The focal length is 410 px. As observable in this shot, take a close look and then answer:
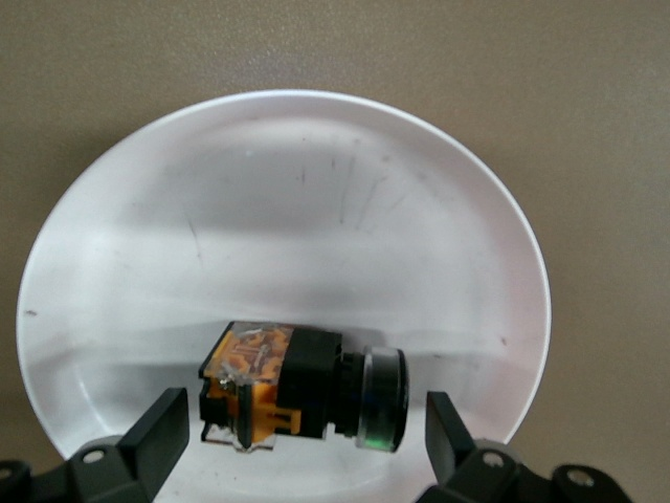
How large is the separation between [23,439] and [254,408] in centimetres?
11.3

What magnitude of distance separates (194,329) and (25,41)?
10.6cm

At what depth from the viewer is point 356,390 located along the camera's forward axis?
0.131m

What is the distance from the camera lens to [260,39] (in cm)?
12.6

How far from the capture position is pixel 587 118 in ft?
0.474

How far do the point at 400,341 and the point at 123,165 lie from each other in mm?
117

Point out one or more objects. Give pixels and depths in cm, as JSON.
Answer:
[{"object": "orange switch", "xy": [294, 393], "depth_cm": 12.7}]

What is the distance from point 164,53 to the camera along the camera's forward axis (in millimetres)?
125

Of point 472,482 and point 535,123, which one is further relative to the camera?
point 535,123

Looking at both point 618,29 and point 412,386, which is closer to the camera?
point 618,29

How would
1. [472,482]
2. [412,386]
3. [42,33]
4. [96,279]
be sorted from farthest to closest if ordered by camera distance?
[412,386]
[96,279]
[42,33]
[472,482]

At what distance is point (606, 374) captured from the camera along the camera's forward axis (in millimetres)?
183

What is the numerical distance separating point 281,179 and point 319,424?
0.082 m

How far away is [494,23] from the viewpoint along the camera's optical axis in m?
0.131

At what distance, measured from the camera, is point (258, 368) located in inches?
5.13

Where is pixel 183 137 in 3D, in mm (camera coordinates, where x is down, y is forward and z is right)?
(-35, 122, -46)

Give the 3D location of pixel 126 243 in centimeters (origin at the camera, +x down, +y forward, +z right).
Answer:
(-0.3, 13.9, -7.3)

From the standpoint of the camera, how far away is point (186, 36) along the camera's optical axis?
4.89 inches
